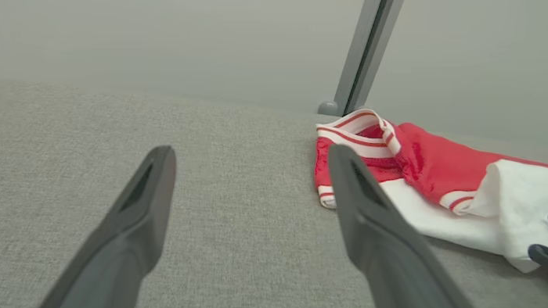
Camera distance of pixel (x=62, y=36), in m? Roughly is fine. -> 0.65 m or so.
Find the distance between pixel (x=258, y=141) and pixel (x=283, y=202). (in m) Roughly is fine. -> Just about 0.09 m.
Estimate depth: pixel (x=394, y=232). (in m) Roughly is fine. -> Approximately 0.08 m.
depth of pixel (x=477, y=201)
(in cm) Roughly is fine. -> It's roughly 27 cm from the lens.
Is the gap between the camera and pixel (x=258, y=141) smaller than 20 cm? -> no
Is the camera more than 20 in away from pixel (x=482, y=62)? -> yes
